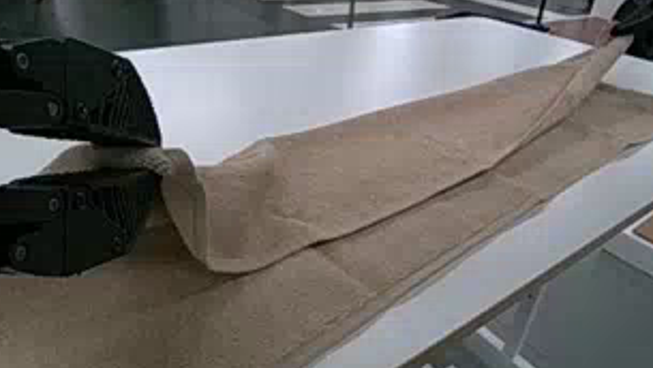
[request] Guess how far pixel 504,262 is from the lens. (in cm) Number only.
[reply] 32.1
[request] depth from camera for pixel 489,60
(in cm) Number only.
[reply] 75.5
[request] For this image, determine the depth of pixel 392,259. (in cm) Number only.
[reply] 31.3
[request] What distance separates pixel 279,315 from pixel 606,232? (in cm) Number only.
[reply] 26.7
